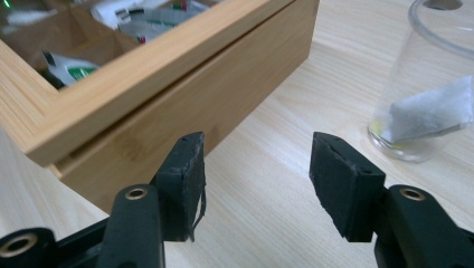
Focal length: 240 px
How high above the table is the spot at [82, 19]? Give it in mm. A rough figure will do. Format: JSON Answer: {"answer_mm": 67}
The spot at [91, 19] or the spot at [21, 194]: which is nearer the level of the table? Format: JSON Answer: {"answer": "spot at [21, 194]"}
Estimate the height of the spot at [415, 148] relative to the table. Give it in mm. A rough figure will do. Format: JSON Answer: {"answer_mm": 19}
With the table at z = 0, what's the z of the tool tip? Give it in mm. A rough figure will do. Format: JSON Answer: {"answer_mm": 67}
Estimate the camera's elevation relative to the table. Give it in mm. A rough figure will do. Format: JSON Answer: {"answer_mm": 161}
